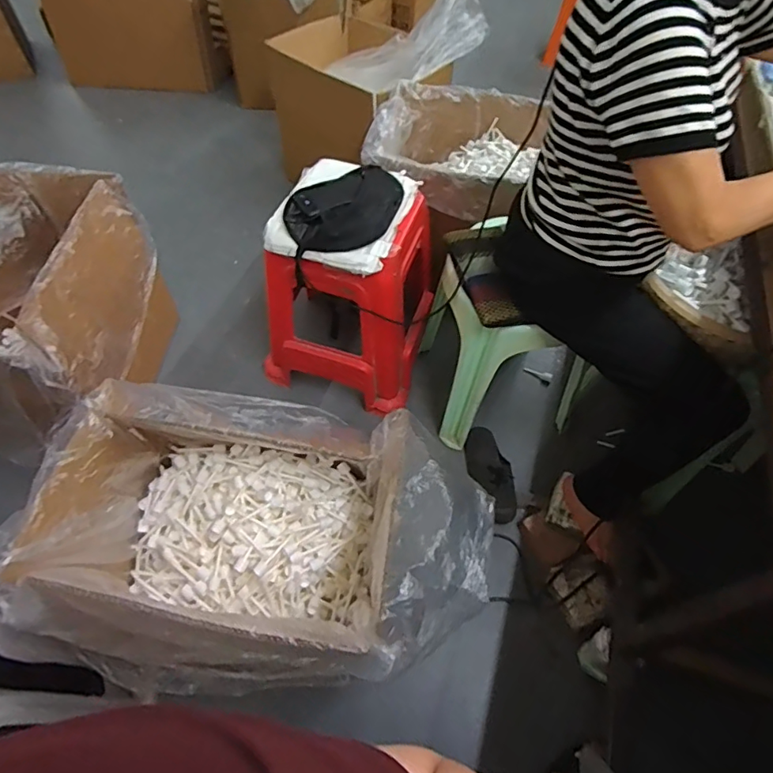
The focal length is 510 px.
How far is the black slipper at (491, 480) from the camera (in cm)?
118.0
